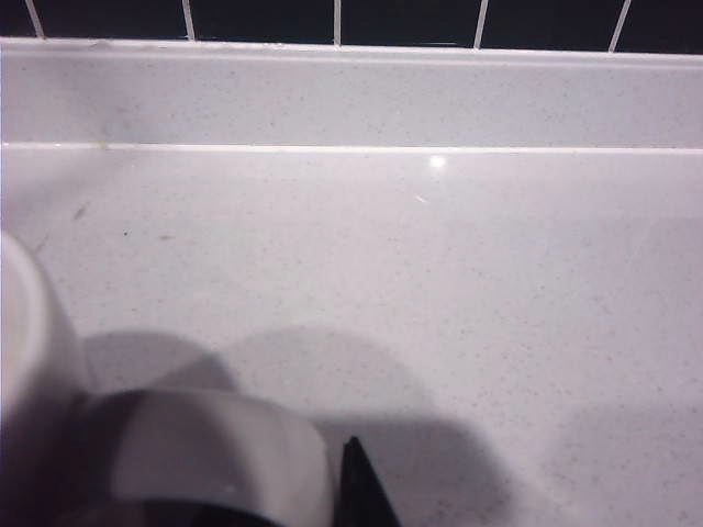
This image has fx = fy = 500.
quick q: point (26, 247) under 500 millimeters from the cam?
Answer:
yep
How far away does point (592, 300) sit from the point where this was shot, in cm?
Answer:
21.0 centimeters
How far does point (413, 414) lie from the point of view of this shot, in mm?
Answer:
165 millimeters
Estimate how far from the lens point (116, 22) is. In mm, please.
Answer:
257 millimeters
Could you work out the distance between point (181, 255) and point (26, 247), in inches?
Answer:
2.6 inches
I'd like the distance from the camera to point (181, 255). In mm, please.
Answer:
220 millimeters
